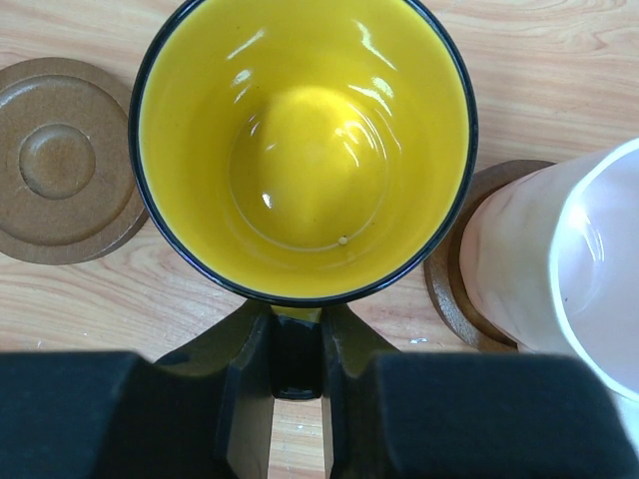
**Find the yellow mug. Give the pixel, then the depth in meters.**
(x=305, y=151), 0.148 m

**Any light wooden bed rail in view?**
no

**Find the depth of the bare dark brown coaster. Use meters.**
0.208 m

